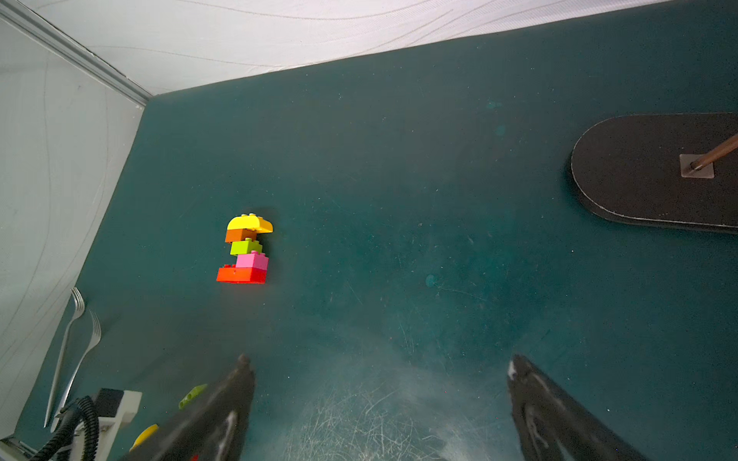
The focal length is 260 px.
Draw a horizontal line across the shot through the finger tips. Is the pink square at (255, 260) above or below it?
above
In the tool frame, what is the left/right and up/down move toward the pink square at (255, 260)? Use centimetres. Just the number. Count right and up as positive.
[-18.3, -13.1]
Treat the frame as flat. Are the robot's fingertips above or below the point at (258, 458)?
above
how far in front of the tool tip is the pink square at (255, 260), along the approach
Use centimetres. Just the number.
27.0
